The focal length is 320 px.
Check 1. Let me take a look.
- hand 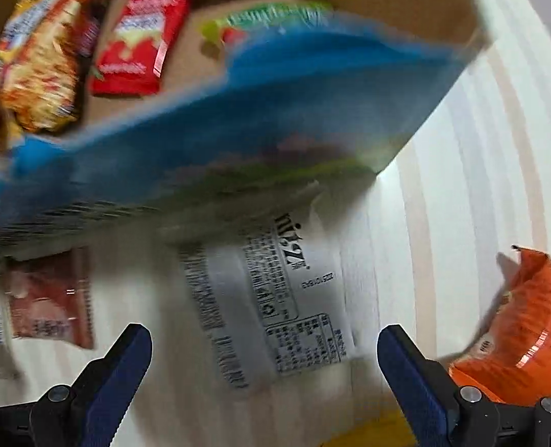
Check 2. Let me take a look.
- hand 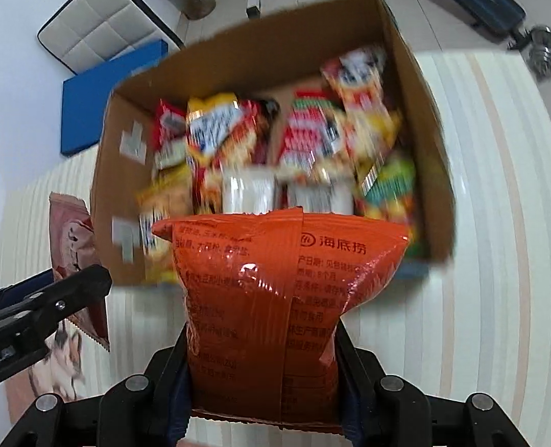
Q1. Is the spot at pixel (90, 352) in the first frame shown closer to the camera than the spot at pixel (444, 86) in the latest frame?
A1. Yes.

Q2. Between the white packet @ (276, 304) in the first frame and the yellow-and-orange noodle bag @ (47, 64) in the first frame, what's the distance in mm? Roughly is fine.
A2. About 220 millimeters.

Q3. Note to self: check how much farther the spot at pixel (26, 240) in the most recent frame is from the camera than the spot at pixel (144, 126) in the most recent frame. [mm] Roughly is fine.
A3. About 188 millimeters.

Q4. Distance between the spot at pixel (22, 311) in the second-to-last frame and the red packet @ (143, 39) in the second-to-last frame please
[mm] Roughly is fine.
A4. About 220 millimeters.

